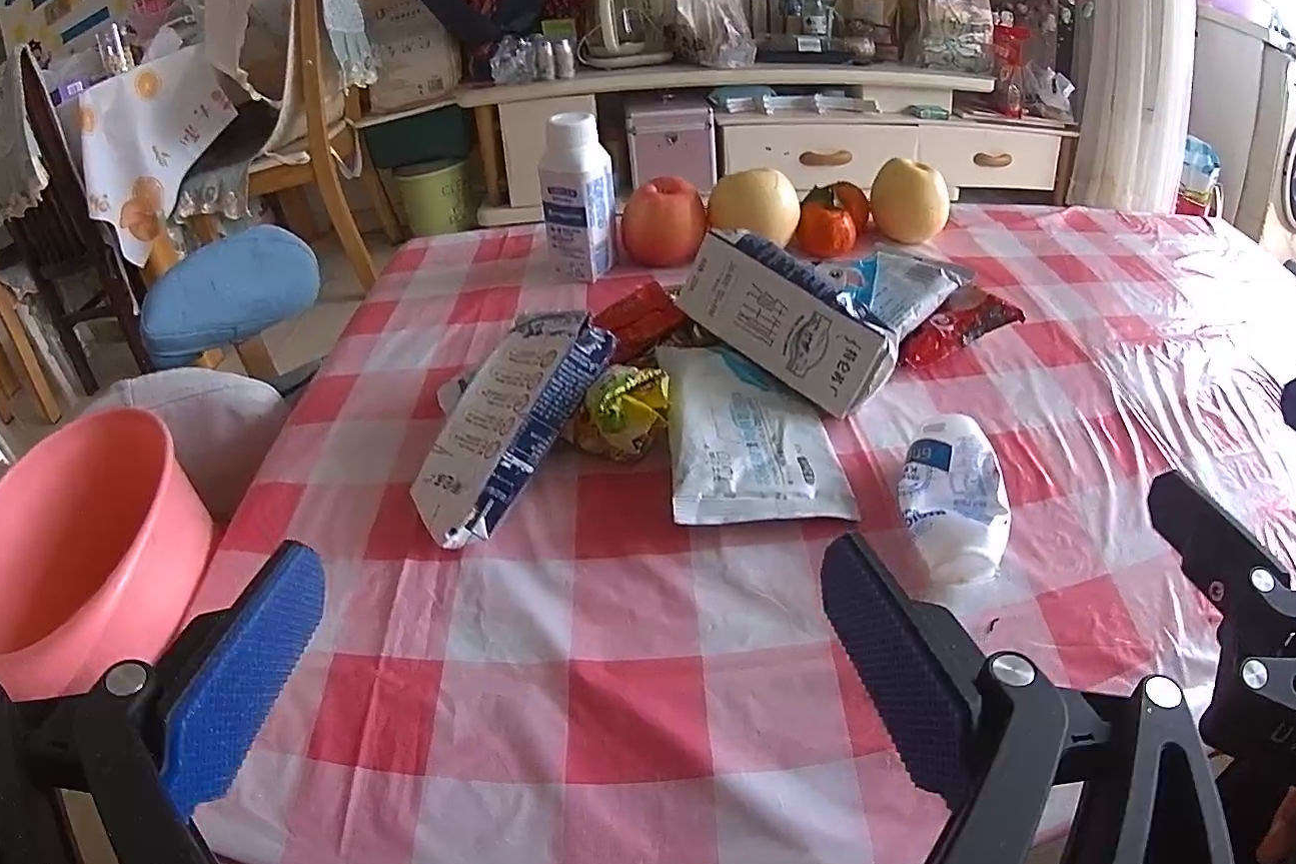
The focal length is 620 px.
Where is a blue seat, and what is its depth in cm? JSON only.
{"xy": [249, 281], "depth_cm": 70.7}
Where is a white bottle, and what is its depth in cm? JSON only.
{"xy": [576, 168], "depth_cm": 45.3}
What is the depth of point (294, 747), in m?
0.209
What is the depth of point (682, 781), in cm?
19.0
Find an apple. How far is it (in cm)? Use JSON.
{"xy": [666, 217], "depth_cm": 48.3}
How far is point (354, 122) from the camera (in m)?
1.511
